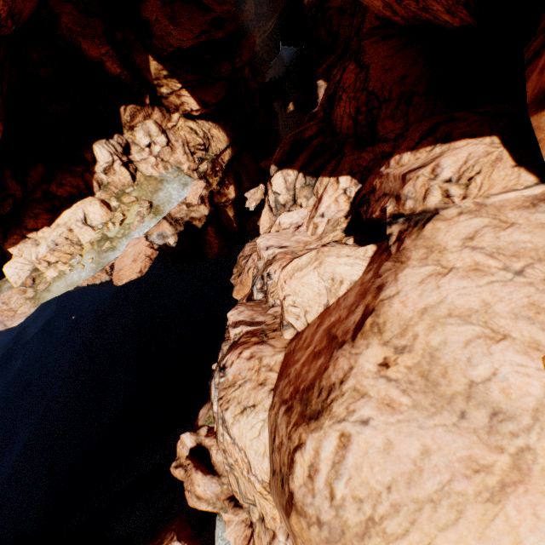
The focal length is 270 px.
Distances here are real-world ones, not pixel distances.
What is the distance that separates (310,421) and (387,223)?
4.72 meters

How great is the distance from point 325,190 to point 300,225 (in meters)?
2.06

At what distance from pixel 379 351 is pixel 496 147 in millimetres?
5359

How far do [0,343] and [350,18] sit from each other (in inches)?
2111

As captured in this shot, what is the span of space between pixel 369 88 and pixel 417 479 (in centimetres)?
1351

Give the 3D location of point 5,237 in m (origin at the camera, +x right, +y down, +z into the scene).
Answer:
(-24.09, -3.19, 24.59)

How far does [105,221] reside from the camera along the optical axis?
26.4 m

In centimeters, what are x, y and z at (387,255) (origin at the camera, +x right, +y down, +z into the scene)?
(250, -38, 590)

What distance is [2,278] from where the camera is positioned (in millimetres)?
27000

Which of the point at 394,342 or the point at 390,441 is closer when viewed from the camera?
the point at 390,441

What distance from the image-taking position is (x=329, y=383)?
4543 mm

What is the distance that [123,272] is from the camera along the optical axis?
22438 millimetres

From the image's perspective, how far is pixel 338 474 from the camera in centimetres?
373

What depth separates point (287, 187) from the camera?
1495cm

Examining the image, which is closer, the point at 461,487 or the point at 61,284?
the point at 461,487

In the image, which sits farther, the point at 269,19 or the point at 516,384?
the point at 269,19

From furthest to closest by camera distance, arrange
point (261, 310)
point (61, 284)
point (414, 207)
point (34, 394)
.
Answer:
point (61, 284) → point (34, 394) → point (261, 310) → point (414, 207)

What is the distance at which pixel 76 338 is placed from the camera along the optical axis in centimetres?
1955

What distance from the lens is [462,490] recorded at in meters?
3.34

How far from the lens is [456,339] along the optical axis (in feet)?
13.4

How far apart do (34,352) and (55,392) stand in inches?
197

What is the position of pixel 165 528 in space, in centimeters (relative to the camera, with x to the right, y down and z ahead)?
(-429, 1028, 1095)

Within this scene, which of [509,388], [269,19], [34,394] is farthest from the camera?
[269,19]
